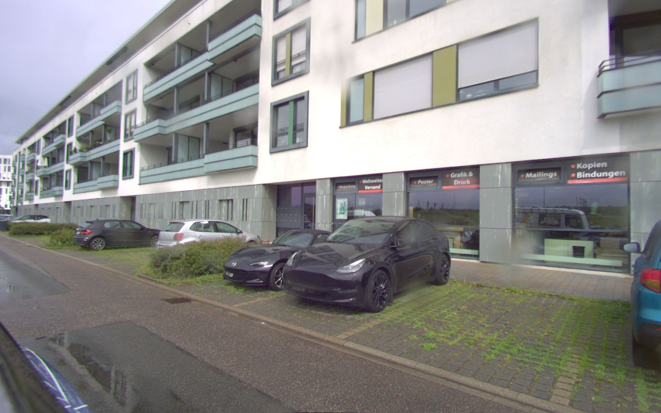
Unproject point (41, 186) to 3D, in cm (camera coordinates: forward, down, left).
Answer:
(5902, -320, 4880)

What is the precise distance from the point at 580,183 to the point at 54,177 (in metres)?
68.9

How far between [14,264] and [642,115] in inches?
695

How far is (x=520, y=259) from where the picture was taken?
10.4 metres

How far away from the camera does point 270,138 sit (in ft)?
59.5

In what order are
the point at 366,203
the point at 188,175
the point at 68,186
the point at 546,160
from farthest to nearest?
the point at 68,186
the point at 188,175
the point at 366,203
the point at 546,160

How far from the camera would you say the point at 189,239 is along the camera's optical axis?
11.3 metres

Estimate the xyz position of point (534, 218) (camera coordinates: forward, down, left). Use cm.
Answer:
(1204, 44, -733)

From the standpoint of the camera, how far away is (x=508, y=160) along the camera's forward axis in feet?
34.5

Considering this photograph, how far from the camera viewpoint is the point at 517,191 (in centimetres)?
1052

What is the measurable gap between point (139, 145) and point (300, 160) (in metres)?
20.5

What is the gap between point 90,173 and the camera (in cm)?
4053

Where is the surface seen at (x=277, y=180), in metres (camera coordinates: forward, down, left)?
(17.63, -1.26, 2.45)

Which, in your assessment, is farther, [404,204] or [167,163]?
[167,163]

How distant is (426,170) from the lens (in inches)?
492

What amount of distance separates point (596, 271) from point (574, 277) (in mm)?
646

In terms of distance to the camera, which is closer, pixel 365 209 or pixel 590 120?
pixel 590 120

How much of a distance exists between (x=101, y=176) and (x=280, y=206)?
2870cm

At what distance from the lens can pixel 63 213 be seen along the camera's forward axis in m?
47.3

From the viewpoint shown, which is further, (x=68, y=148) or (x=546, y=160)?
(x=68, y=148)

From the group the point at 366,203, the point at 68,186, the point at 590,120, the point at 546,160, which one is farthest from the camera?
the point at 68,186

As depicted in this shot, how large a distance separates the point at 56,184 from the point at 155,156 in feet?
108

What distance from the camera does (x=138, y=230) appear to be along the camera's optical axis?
55.0 ft
